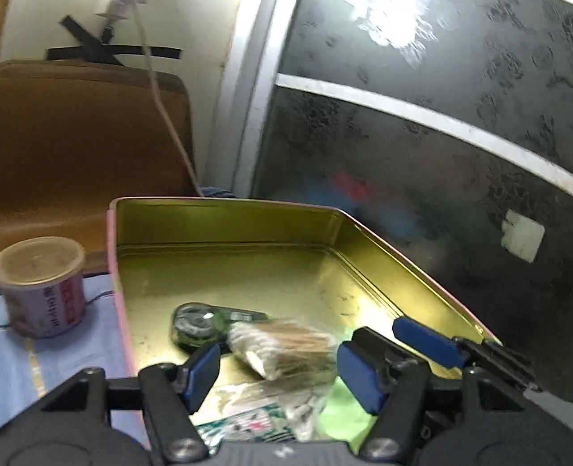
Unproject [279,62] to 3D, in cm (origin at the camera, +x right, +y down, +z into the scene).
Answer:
(-1.2, -30.5, 53.9)

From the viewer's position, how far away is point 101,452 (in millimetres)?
48

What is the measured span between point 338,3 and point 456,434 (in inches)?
23.24

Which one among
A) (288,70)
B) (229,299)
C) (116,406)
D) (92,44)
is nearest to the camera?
(116,406)

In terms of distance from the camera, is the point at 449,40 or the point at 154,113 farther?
the point at 154,113

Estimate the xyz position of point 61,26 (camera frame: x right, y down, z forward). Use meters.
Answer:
(-0.302, -0.295, 0.312)

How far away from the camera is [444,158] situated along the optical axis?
40.9 centimetres

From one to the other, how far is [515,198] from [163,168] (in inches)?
19.46

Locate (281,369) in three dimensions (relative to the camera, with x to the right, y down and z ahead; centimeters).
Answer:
(-0.3, 8.8, 20.3)

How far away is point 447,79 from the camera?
0.38 meters

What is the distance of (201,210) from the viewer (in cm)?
35.8

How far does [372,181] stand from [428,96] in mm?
154

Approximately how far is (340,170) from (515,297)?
321mm

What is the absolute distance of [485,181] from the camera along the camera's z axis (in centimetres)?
37.8

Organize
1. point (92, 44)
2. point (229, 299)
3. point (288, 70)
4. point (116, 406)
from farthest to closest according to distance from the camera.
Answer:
point (288, 70) → point (92, 44) → point (229, 299) → point (116, 406)

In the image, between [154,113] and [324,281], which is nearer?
[324,281]

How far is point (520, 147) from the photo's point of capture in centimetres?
33.8

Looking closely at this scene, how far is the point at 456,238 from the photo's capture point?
414mm

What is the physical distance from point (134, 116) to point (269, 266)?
0.29 m

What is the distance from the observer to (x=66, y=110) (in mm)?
347

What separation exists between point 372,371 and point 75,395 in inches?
3.57

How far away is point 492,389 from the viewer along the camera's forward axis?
0.07 metres

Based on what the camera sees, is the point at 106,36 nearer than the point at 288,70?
Yes
